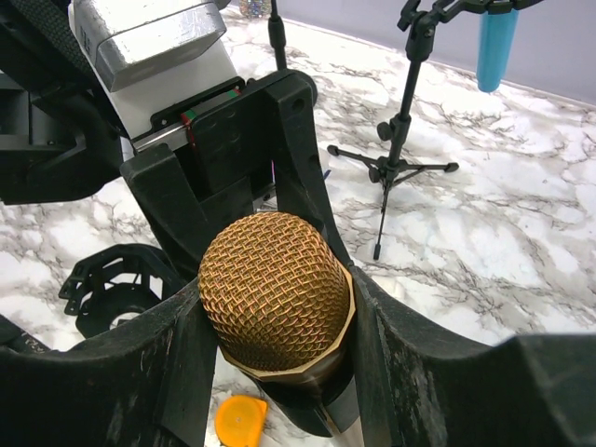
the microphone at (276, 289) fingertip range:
45 millimetres
